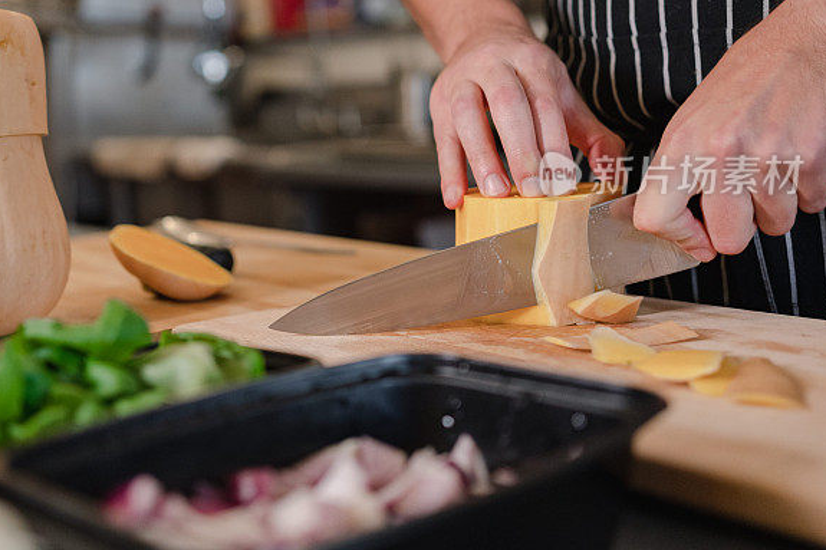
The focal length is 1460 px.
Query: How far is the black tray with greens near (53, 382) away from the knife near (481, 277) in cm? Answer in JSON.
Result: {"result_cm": 33.1}
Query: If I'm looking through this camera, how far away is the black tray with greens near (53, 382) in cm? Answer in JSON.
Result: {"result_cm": 64.5}
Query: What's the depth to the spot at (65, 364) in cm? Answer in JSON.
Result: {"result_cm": 66.4}
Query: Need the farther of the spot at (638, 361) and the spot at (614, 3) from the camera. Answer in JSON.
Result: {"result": "spot at (614, 3)"}
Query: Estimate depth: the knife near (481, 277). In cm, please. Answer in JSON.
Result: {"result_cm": 88.9}
